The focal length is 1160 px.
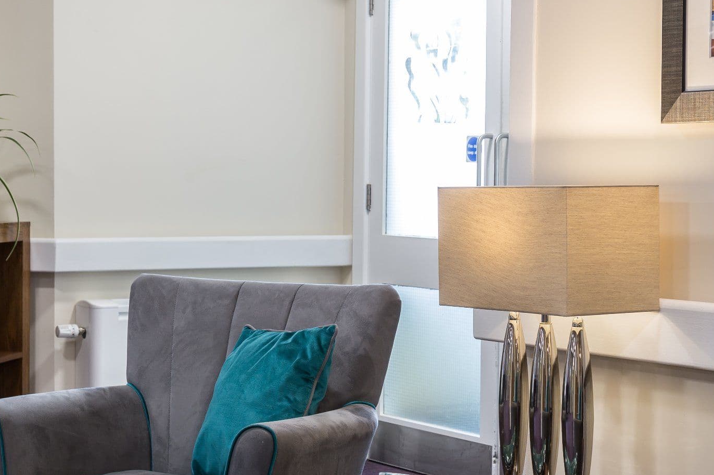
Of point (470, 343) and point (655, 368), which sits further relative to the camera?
point (470, 343)

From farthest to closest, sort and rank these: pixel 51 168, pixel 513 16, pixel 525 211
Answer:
1. pixel 51 168
2. pixel 513 16
3. pixel 525 211

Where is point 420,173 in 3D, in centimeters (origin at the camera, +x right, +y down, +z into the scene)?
(26, -26, 470)

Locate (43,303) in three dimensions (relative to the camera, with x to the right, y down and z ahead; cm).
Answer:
(-122, 26, 447)

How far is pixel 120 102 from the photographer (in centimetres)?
455

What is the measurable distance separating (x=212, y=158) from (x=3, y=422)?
7.60 ft

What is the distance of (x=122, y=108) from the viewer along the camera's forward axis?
4.55m

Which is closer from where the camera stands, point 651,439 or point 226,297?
point 651,439

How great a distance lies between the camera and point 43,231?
14.5ft

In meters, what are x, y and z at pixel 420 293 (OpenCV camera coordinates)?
(0.26, 0.23, 4.75)

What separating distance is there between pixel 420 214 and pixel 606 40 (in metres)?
2.20

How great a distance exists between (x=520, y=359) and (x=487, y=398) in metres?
1.94

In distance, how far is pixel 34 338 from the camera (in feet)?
14.8

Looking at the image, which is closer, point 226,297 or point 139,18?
point 226,297

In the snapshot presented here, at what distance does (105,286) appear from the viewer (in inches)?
179

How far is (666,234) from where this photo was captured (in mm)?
2441

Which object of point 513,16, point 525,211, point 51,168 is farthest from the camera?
point 51,168

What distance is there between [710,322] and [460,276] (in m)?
0.49

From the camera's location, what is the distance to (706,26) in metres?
2.35

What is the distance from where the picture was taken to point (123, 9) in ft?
14.9

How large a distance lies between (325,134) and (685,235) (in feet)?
9.08

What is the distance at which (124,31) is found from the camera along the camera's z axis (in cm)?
454

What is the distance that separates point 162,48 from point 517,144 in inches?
90.1
